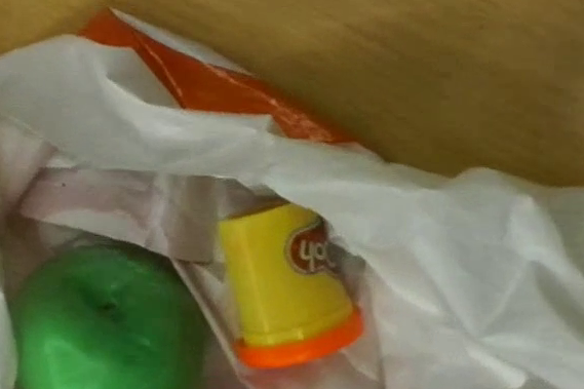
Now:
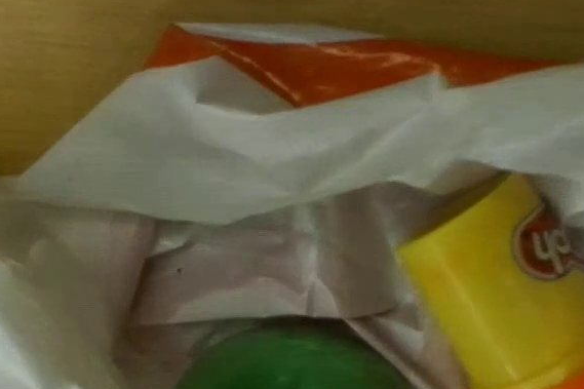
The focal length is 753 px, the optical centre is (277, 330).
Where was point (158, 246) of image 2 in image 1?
[52, 162]
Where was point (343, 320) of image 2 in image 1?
[169, 259]
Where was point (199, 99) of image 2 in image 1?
[108, 75]
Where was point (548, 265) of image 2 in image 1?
[305, 264]
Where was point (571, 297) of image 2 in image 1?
[314, 288]
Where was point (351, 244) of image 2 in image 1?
[191, 208]
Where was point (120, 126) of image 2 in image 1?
[48, 69]
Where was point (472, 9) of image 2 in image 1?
[315, 78]
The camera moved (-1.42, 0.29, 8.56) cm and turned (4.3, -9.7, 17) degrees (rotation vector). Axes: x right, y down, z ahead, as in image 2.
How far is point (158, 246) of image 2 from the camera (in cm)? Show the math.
Match in image 1: (52, 162)
Lens distortion: small
Corrected for the turn = (52, 162) rotated by (-4.3, 9.7, -17) degrees = (157, 276)
Parallax in y = 276 - 246 = 30 px
Pixels from centre = 276 - 330 = -54 px
Depth = (focal length * move down - pixels from centre * move ahead) / parallax = (753 * 0.29 - (-54) * 8.56) / 30 = (218.37 - (-462.24)) / 30 = 680.61 / 30 = 22.7 cm
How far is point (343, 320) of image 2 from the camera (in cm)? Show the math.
Match in image 1: (169, 259)
Lens distortion: small
Corrected for the turn = (169, 259) rotated by (-4.3, 9.7, -17) degrees = (288, 331)
Parallax in x = 288 - 343 = -55 px
Pixels from centre = 288 - 277 = 11 px
Depth = (focal length * move right - pixels from centre * move ahead) / parallax = (753 * (-1.42) - 11 * 8.56) / (-55) = (-1069.26 - 94.16) / (-55) = -1163.42 / (-55) = 21.2 cm
